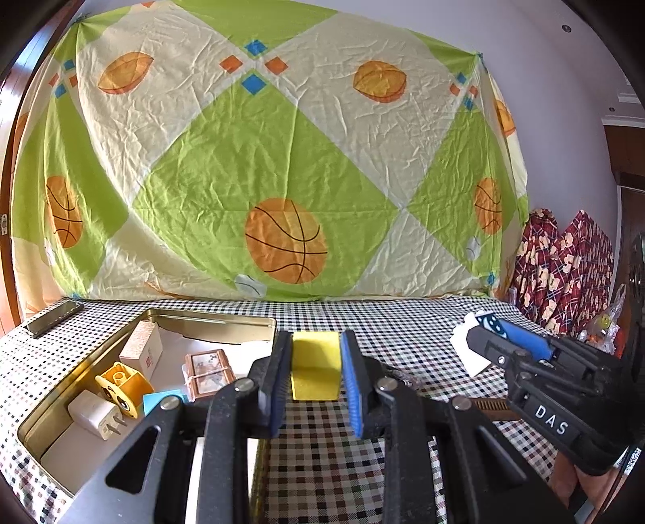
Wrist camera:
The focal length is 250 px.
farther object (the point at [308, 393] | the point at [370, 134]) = point at [370, 134]
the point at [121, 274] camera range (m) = 0.39
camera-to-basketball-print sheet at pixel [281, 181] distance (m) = 0.42
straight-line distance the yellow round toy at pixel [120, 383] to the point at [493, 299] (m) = 0.77
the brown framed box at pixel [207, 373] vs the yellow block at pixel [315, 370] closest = yellow block
